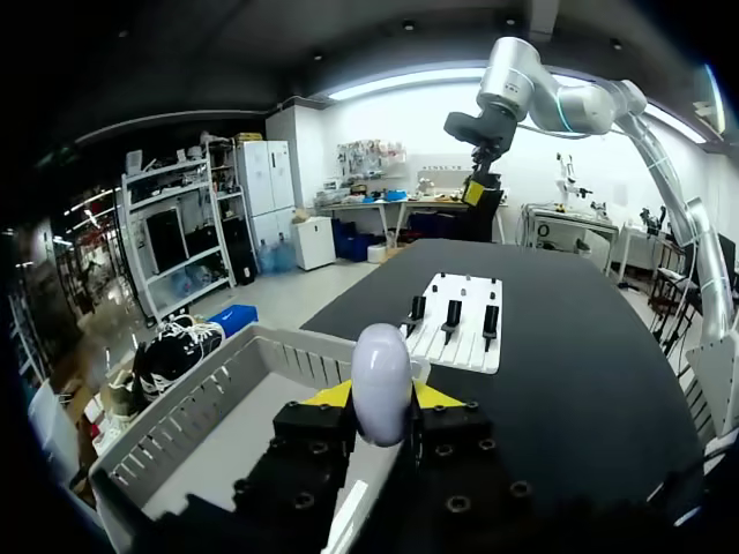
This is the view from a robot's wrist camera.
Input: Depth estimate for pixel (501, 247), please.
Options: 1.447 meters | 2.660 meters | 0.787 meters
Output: 0.787 meters
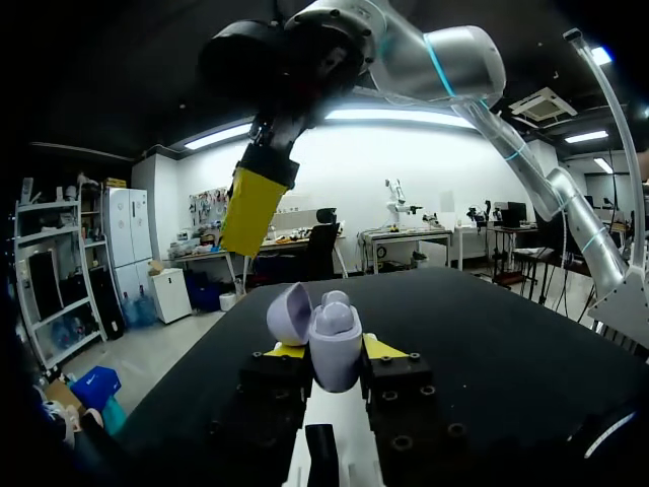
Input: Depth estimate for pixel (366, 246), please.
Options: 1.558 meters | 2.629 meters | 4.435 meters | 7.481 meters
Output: 2.629 meters
